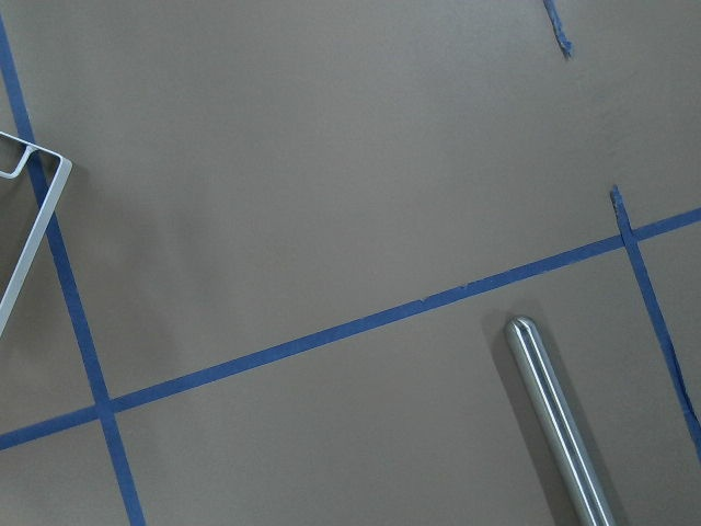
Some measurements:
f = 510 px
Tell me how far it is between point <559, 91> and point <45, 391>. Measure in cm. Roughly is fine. around 43 centimetres
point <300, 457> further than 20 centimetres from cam yes
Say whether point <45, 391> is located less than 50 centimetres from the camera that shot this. yes
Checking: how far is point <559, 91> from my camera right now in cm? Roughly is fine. around 39 centimetres
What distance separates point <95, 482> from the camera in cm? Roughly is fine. around 35 centimetres
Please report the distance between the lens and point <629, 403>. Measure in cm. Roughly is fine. around 38 centimetres
